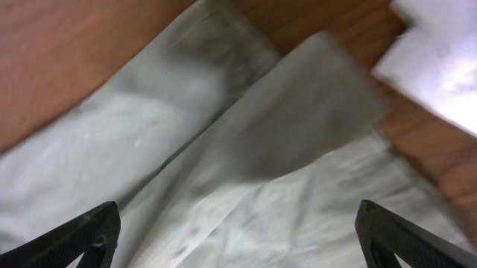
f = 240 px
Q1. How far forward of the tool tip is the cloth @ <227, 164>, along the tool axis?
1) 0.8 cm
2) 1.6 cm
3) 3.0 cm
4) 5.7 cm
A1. 4

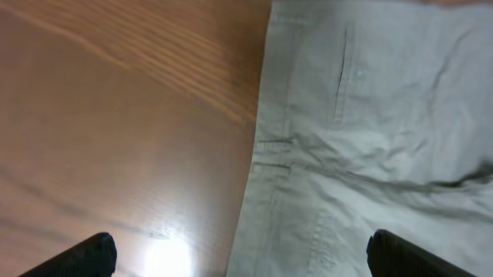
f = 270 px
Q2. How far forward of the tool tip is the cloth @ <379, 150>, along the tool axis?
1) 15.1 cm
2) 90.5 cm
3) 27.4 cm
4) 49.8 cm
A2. 3

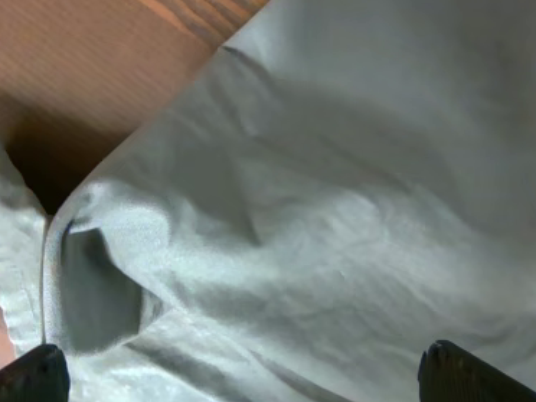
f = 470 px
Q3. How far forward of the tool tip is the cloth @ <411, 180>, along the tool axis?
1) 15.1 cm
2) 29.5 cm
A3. 1

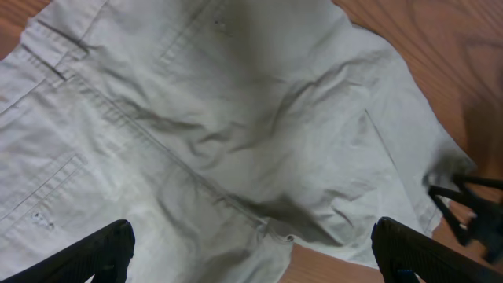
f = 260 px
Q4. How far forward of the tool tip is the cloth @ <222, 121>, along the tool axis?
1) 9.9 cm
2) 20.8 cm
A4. 2

